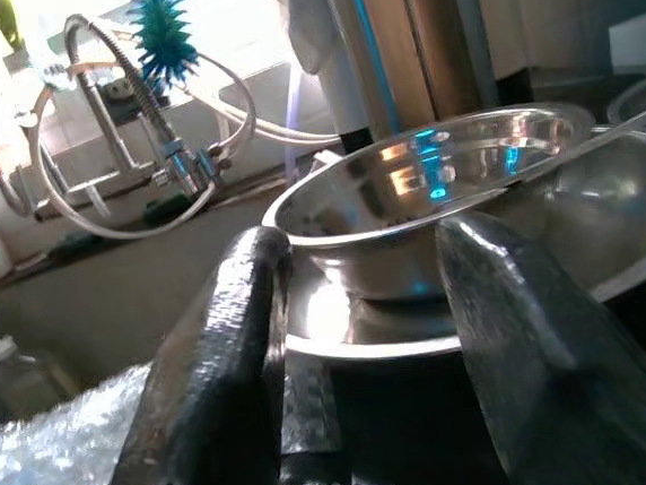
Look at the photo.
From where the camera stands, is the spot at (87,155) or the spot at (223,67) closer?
spot at (223,67)
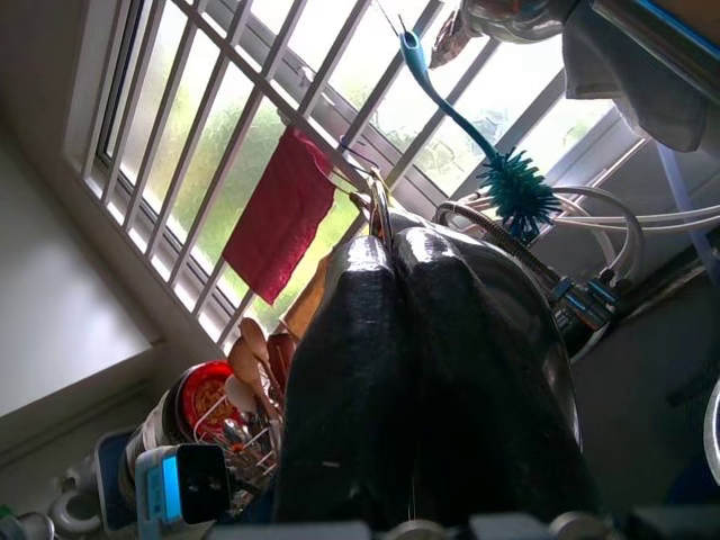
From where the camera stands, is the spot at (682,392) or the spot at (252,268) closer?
spot at (682,392)
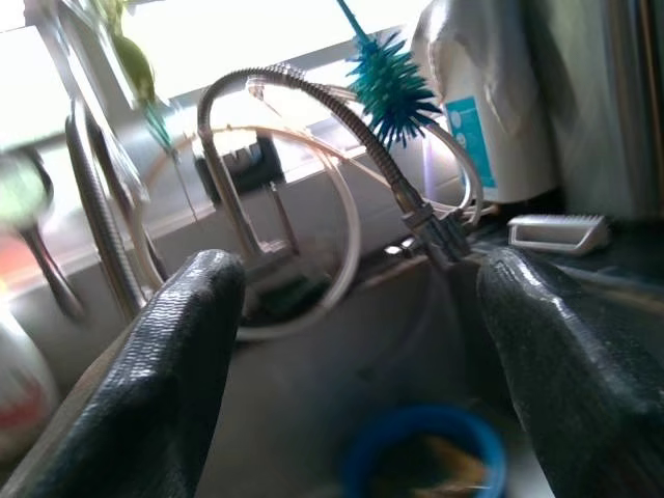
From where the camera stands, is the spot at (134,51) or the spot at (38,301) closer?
spot at (134,51)
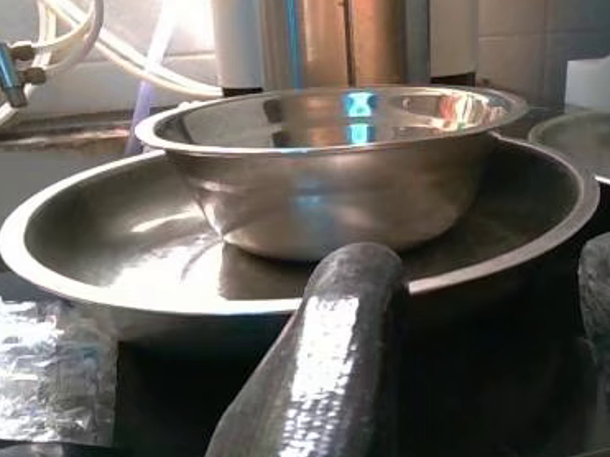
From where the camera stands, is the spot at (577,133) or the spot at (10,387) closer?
spot at (10,387)
